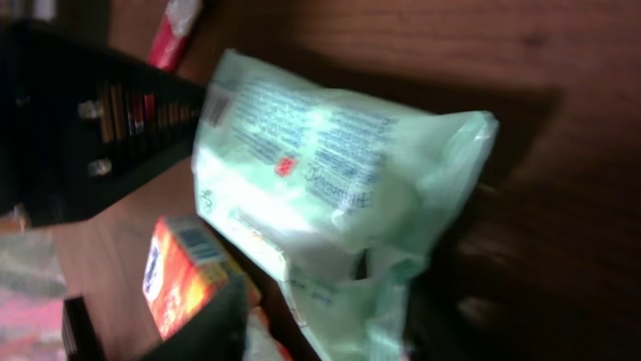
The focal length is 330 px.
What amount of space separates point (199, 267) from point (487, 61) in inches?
5.36

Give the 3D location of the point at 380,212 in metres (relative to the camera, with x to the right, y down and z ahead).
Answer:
(0.015, 0.008, 0.078)

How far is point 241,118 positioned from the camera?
116mm

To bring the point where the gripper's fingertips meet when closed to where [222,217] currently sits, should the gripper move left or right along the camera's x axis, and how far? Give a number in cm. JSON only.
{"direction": "left", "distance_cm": 3.4}

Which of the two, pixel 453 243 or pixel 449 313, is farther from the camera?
pixel 453 243

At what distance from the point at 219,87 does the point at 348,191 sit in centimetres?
8.0

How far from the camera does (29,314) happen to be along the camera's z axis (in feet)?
2.534

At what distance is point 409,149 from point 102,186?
11.1cm

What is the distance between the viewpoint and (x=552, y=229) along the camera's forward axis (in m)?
0.072

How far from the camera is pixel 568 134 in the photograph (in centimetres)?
7.0

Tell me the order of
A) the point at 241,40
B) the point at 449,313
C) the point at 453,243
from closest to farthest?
1. the point at 449,313
2. the point at 453,243
3. the point at 241,40

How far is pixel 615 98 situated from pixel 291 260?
3.20 inches

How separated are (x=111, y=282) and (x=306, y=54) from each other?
34.1 centimetres

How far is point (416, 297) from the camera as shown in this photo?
0.076 meters

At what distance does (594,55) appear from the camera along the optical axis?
67 millimetres

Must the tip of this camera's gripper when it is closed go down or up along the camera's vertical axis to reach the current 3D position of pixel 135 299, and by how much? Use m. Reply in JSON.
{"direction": "down", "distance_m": 0.071}

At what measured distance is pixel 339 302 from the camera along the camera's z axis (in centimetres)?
8.4

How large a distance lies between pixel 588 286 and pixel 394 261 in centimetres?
4.0

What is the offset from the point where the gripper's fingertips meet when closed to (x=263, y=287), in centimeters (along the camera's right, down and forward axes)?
(-2.4, 1.4, 5.2)

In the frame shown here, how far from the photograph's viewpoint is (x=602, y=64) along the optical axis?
0.215ft

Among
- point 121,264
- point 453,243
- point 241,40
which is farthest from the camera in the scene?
point 121,264

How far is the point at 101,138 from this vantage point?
11.6 centimetres

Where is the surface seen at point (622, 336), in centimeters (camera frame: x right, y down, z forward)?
(6.1, 3.1, 6.4)

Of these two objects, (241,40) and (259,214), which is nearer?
(259,214)

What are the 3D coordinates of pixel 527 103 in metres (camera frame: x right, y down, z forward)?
(0.049, -0.017, 0.075)

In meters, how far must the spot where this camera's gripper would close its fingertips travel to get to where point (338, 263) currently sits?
0.019

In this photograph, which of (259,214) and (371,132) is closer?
(371,132)
